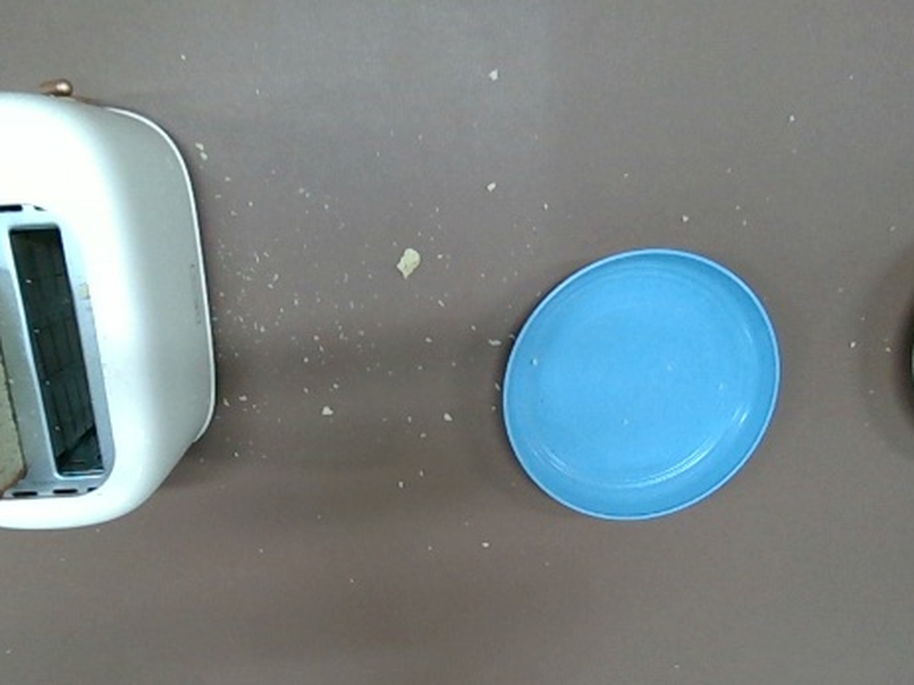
For the blue plate at (642, 380), is its width over 9 centimeters? Yes or no?

yes

What depth would a depth sensor at the camera report for the blue plate at (642, 380) in centimetres? Use a full sentence.

Looking through the camera, the blue plate at (642, 380) is about 56.0 centimeters away.

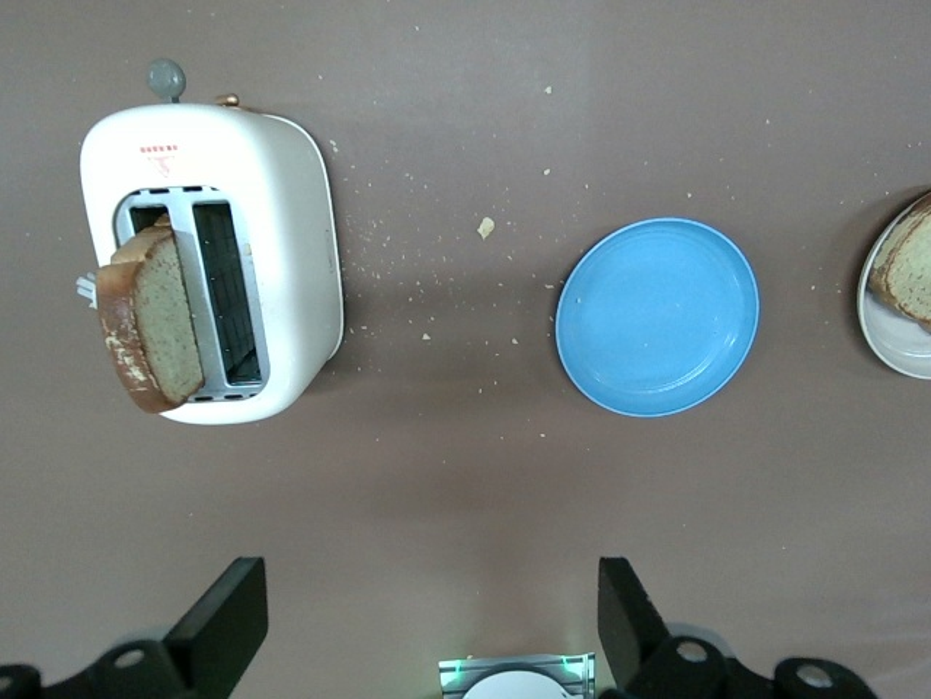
What depth would a depth sensor at the camera report for the toaster at (234, 174) in centimetres? Use a full sentence.

Looking through the camera, the toaster at (234, 174) is about 36.3 centimeters away.

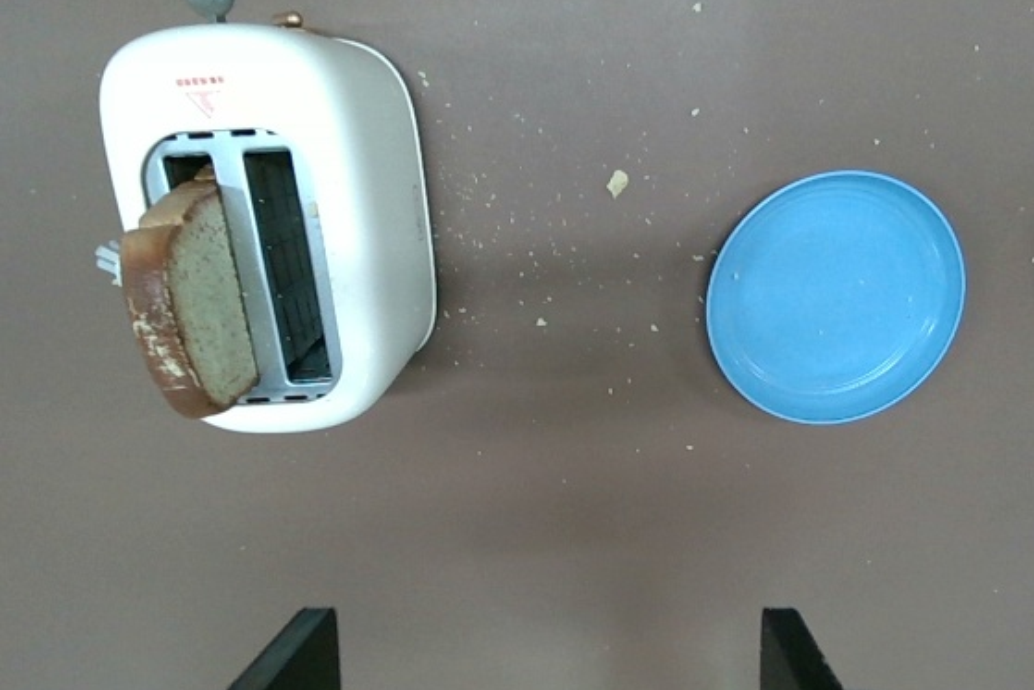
What depth would a depth sensor at the camera report for the toaster at (298, 117) in centimetres? Use a full sentence.

Looking through the camera, the toaster at (298, 117) is about 36.3 centimeters away.

